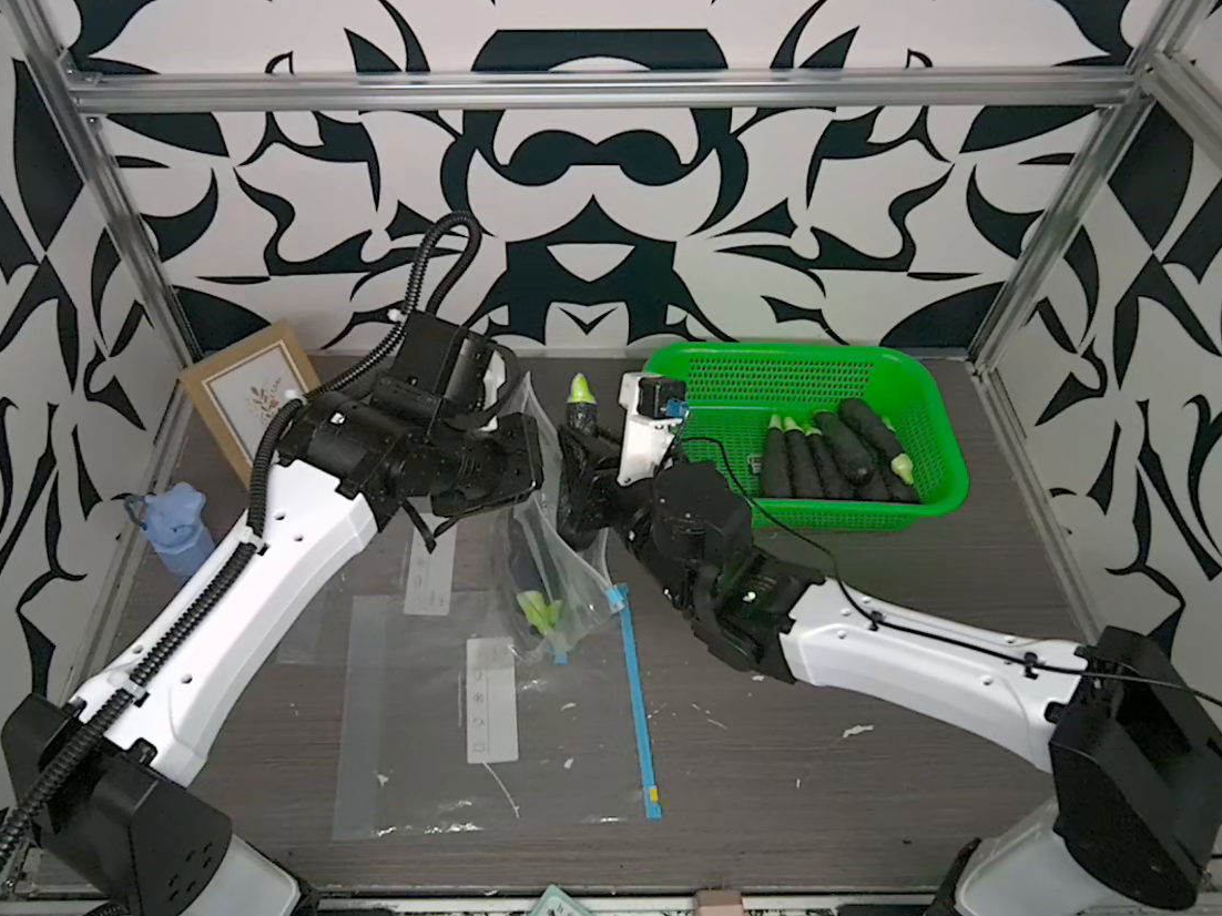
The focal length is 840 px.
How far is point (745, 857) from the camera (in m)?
0.81
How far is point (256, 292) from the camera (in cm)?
117.0
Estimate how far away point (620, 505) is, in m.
0.69
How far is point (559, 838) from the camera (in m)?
0.82
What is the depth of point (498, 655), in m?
0.93
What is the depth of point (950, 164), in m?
1.04
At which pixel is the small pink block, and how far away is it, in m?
(720, 911), 0.766 m
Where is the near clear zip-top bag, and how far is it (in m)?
(530, 735), 0.886 m
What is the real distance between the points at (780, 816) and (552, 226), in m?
0.75
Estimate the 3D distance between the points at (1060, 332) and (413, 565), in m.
0.90
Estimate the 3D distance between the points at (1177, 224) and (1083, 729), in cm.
71.4
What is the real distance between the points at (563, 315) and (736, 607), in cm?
69.0
